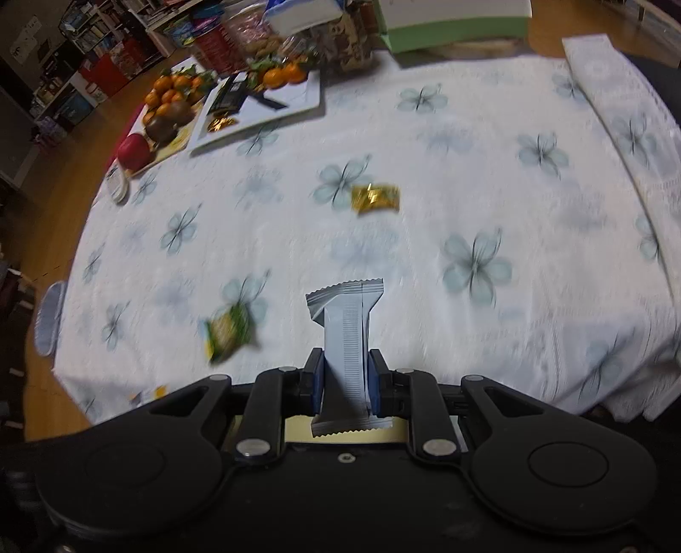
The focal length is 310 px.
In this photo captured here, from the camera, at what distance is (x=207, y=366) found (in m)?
0.288

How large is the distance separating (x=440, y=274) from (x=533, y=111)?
294mm

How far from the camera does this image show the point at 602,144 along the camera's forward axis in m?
0.285

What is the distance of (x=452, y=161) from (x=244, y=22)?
54.2cm

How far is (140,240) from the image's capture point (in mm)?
404

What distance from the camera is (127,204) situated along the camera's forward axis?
0.463 m

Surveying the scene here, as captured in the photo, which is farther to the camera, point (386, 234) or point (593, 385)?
point (386, 234)

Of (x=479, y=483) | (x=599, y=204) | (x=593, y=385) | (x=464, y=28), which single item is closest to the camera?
(x=479, y=483)

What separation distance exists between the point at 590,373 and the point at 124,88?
3.253m

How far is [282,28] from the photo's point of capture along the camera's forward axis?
34.5 cm

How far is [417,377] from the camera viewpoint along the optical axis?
9.4cm

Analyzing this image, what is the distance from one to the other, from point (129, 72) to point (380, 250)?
2.967 metres

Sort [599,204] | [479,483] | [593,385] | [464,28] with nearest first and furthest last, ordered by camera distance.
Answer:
[479,483], [593,385], [599,204], [464,28]

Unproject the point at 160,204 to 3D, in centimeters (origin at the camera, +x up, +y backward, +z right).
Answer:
(12.0, -42.8, -29.8)

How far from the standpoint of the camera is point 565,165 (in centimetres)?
29.0

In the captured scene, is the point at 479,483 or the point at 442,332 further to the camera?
the point at 442,332

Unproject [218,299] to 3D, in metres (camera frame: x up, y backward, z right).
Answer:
(-0.020, -0.319, -0.138)

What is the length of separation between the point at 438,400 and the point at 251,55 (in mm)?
720

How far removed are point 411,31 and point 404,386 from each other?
1.672 ft

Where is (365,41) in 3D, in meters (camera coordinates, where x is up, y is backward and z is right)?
(0.390, -0.410, 0.028)

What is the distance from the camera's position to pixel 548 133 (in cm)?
31.5

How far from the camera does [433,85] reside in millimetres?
402
